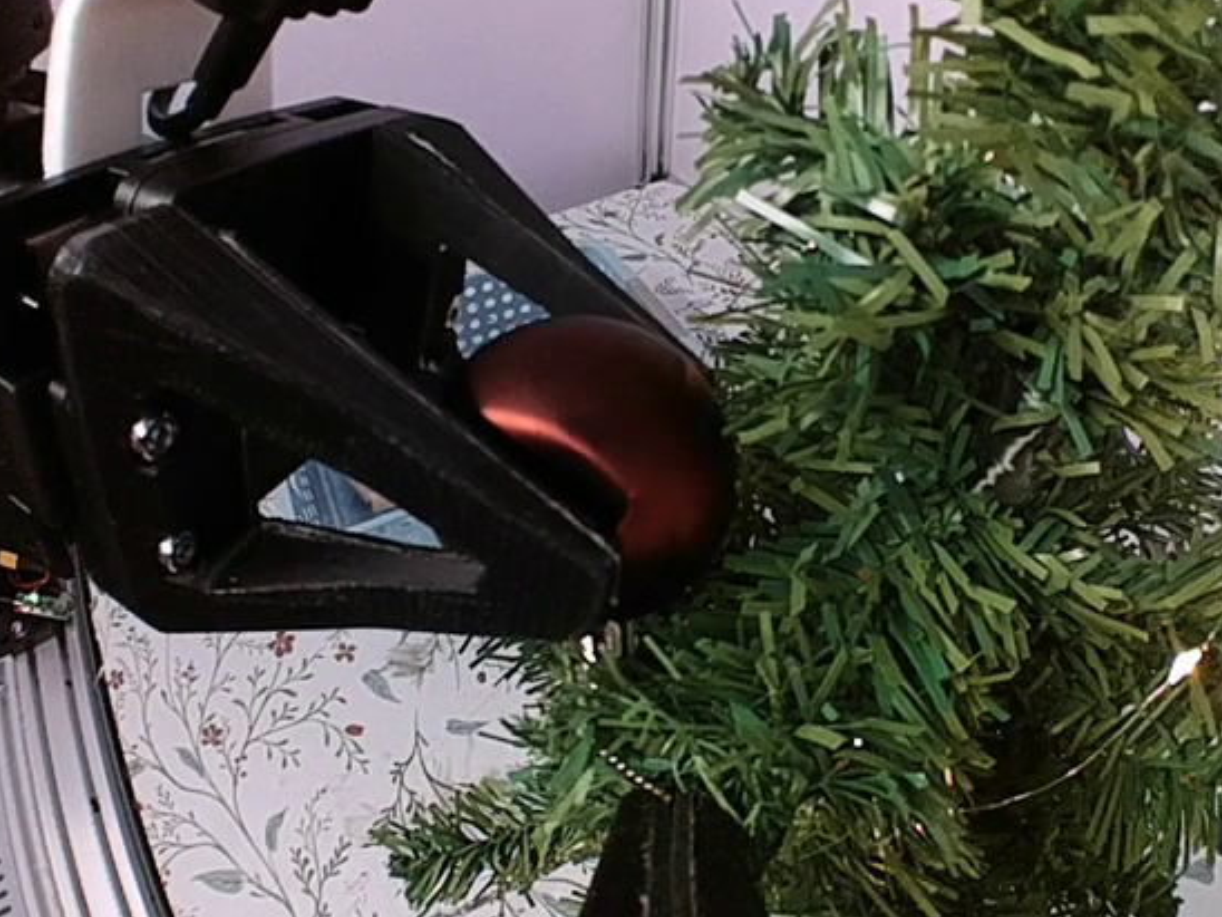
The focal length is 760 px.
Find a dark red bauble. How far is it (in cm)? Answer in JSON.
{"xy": [600, 400], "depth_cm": 9.9}
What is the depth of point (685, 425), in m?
0.103
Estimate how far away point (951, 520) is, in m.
0.112
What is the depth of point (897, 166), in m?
0.089
